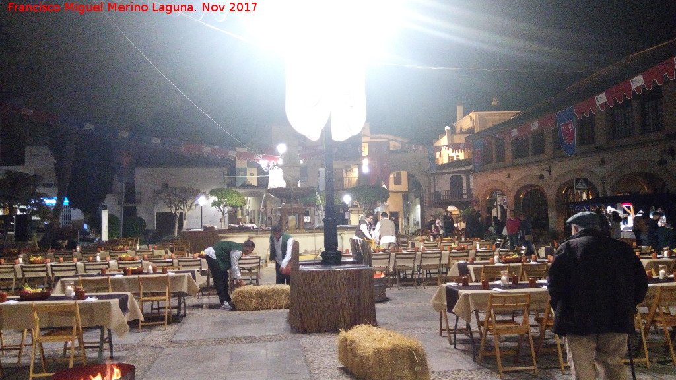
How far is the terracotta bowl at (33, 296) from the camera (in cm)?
531.2
